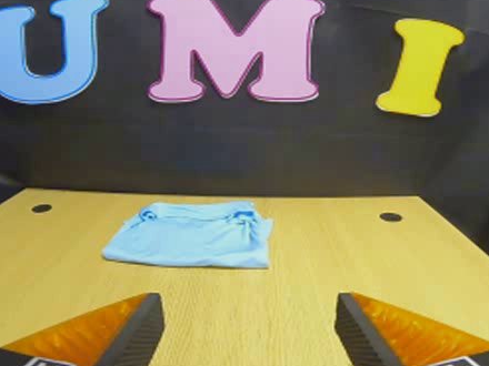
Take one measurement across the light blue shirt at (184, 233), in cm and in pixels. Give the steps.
True span: about 17.4 cm
Edge pixels: (118, 232), (269, 235)
Apparent span = sqrt((269 - 118)^2 + (235 - 232)^2) = 151 px
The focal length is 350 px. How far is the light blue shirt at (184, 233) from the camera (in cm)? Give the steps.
Distance = focal length * true span / apparent span = 350 * 17.4 / 151 = 40.3 cm
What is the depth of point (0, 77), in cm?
38.5
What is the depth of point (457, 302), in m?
0.274
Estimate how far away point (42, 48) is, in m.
0.387
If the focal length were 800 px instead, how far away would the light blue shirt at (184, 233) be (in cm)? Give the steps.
Distance = focal length * true span / apparent span = 800 * 17.4 / 151 = 92.2 cm
